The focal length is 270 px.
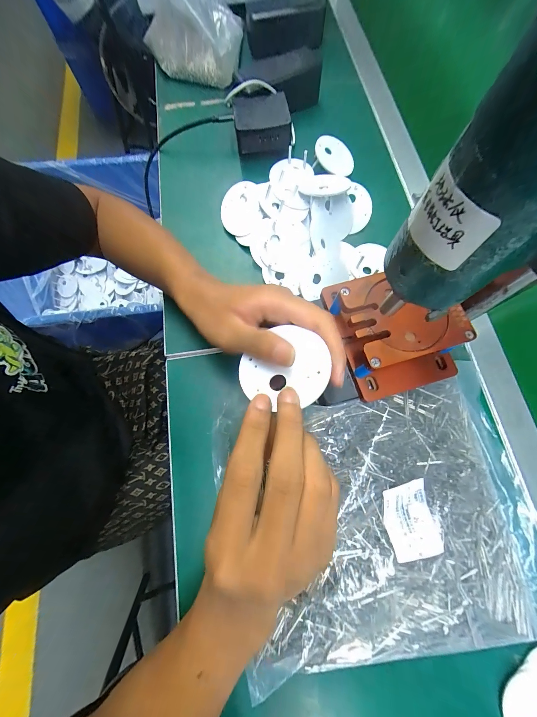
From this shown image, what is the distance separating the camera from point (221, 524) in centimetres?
13.0

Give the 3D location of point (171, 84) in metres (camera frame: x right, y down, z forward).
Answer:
(-0.160, -0.453, 0.441)

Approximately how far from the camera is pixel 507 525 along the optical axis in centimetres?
24.6

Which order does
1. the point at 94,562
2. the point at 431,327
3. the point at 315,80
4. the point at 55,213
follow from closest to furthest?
the point at 431,327 < the point at 55,213 < the point at 315,80 < the point at 94,562

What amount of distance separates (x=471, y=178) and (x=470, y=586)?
302 mm

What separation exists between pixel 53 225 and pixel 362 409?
0.390 meters

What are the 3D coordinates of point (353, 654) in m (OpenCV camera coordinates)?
(0.070, 0.242, 0.218)

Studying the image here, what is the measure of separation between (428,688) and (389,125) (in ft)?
2.962

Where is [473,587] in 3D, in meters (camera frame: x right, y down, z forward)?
(0.171, 0.192, 0.223)

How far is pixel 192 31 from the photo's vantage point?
15.59 inches

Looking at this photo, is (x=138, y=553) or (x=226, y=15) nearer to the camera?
(x=226, y=15)

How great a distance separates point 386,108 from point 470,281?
67.6 centimetres

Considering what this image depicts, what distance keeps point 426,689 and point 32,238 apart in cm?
58.2

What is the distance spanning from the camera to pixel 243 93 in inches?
14.35

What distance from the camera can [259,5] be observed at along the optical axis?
391 mm

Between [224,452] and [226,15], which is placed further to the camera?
[226,15]

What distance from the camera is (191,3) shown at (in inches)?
14.56

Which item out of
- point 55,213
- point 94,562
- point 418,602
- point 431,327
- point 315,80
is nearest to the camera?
point 431,327

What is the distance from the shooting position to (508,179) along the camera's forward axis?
0.074 meters

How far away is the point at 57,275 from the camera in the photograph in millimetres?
708

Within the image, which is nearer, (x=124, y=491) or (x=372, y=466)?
(x=372, y=466)

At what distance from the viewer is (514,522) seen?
24.8 centimetres

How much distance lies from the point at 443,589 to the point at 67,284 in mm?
936
